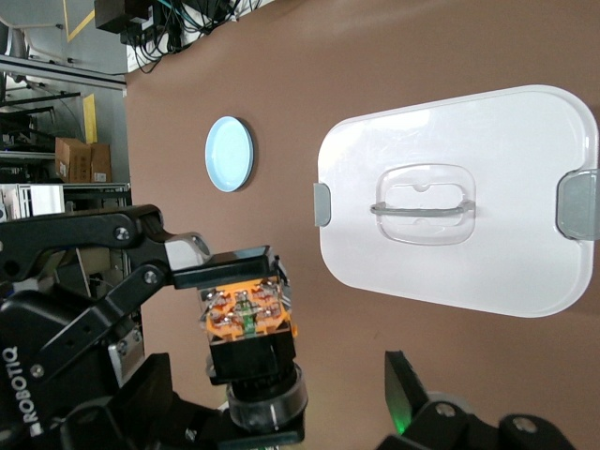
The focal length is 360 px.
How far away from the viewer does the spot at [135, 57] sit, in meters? 1.204 m.
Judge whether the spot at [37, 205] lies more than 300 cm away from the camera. No.
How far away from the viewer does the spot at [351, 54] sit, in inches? 25.9 in.
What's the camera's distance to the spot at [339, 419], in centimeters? 76.2 cm.
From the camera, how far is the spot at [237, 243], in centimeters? 94.3 cm.
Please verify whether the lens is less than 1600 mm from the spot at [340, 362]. Yes.
